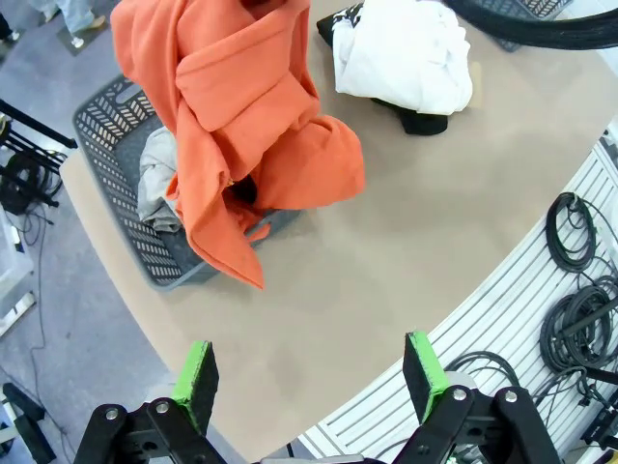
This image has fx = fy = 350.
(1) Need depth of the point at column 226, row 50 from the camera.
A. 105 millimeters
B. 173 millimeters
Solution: B
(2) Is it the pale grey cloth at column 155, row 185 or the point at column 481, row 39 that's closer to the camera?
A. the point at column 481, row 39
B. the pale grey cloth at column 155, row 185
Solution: B
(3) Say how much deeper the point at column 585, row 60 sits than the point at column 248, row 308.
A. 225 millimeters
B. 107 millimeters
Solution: B
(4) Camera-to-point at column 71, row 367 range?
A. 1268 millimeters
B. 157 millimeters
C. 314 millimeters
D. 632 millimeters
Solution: A
